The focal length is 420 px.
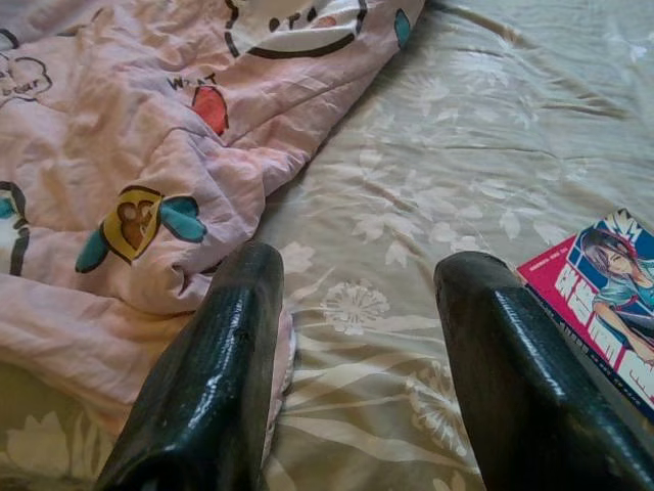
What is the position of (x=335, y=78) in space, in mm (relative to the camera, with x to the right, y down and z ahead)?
(5, -203, 493)

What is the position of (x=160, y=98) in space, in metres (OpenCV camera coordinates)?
(-0.171, -0.148, 0.407)

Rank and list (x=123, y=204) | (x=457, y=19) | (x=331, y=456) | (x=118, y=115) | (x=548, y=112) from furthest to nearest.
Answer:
(x=457, y=19)
(x=548, y=112)
(x=118, y=115)
(x=123, y=204)
(x=331, y=456)

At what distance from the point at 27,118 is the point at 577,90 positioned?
2.248 feet

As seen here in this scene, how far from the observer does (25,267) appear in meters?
0.35

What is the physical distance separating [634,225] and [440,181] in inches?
7.58

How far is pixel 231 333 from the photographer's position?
0.214 ft

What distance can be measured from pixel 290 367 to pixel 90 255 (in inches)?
7.81

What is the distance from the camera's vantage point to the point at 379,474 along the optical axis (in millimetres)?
299

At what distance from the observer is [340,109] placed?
498mm

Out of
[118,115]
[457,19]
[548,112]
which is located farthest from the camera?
[457,19]

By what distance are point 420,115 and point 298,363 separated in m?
0.36

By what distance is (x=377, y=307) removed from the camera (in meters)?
0.36

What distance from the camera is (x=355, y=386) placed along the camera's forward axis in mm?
319

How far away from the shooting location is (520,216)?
0.43m

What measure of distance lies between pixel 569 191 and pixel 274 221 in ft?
1.06

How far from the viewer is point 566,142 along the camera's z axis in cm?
49.7

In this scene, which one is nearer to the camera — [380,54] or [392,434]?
[392,434]

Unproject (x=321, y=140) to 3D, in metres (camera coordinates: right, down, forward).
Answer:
(-0.012, -0.124, 0.482)

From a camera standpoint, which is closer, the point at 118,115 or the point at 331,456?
the point at 331,456

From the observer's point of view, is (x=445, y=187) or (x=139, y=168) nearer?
(x=139, y=168)

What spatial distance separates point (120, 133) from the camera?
379 millimetres

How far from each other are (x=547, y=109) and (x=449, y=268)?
21.24 inches
